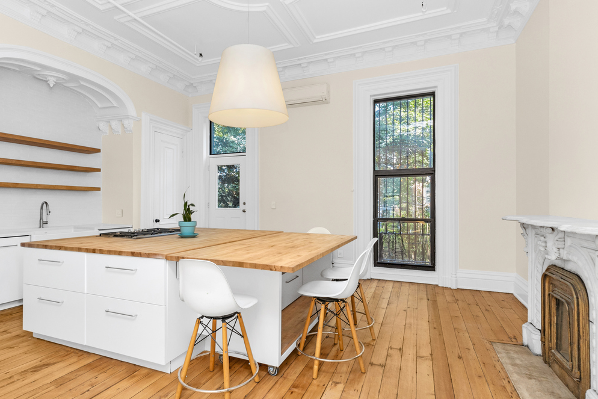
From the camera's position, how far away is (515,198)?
13.6 feet

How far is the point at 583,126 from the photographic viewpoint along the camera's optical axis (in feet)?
7.61

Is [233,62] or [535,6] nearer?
[233,62]

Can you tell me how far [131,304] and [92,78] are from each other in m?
3.32

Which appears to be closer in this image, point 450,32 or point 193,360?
point 193,360

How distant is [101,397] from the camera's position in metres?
1.78

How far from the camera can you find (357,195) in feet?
15.8

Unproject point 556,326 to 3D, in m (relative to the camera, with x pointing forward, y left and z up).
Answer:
(2.24, -1.60, -0.79)

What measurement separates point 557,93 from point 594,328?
1851mm

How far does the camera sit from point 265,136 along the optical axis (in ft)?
17.4

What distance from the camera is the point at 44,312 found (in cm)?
237

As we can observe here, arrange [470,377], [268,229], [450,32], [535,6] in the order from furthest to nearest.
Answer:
1. [268,229]
2. [450,32]
3. [535,6]
4. [470,377]

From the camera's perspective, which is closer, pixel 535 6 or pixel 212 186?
pixel 535 6

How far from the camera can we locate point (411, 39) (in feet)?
14.5

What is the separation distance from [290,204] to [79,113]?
3.28 meters

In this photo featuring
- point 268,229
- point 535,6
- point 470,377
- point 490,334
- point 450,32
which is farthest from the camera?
point 268,229

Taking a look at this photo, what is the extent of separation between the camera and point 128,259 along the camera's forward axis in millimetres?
2057

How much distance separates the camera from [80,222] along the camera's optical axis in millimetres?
4632

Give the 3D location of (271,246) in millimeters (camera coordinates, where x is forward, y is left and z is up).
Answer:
(2395, 198, -330)

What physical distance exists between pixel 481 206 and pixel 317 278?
2413 millimetres

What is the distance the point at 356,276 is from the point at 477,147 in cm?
298

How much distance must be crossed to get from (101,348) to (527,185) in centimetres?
408

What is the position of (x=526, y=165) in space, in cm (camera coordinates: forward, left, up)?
(374, -235, 36)
